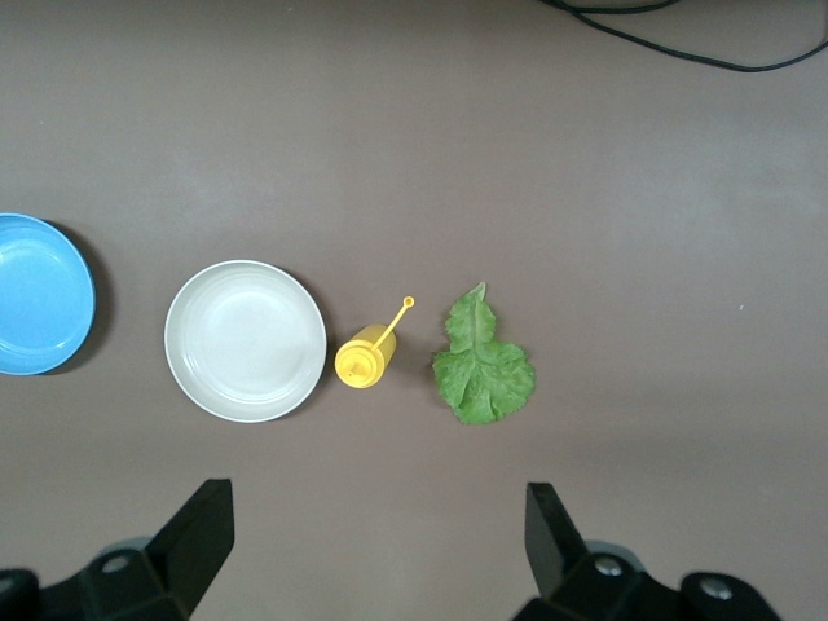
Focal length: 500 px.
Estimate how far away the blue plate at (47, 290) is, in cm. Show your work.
Physical size ≈ 18.1 cm
Edge pixels: (47, 224), (47, 370)
Size in the image = 370 - 224 = 146 px
Distance from the camera = focal length * physical size / size in the image = 500 * 18.1 / 146 = 62.0 cm
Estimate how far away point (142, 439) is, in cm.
64.4
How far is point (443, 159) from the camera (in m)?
0.593
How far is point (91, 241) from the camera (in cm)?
62.1
